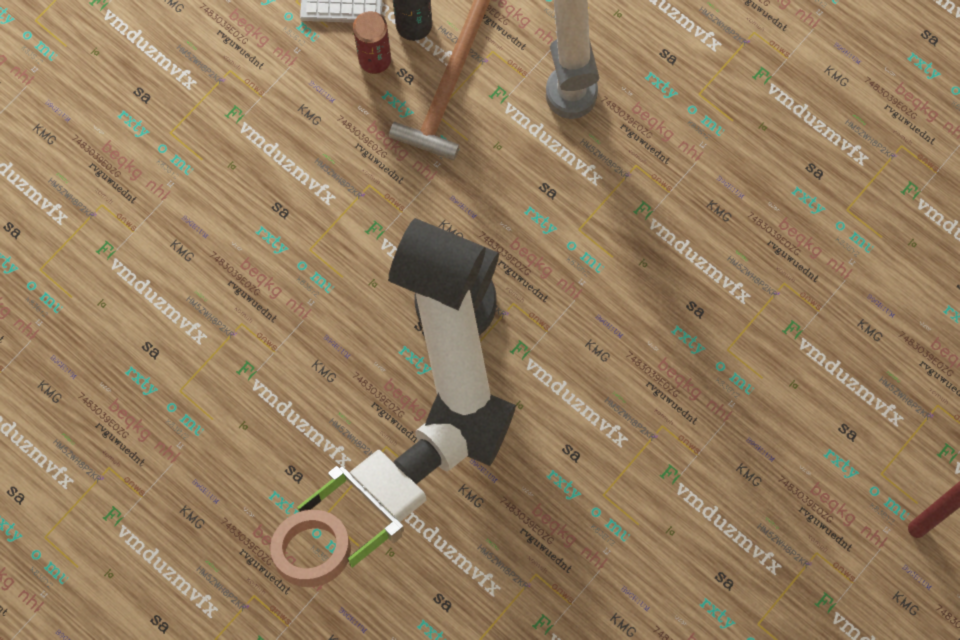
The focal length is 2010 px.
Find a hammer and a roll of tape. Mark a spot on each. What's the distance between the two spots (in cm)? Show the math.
Hammer: pixel (444, 92), depth ≈ 319.0 cm
Roll of tape: pixel (321, 571), depth ≈ 274.7 cm
Offset across the image ≈ 72.2 cm
Depth offset = 319.0 - 274.7 = 44.3 cm
Total distance = √(offset across the image² + depth offset²) = √(72.2² + 44.3²) = 84.7 cm
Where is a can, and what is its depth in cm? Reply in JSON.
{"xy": [372, 42], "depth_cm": 310.1}
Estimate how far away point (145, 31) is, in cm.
324.9
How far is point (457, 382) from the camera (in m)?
2.808
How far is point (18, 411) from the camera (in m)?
3.085
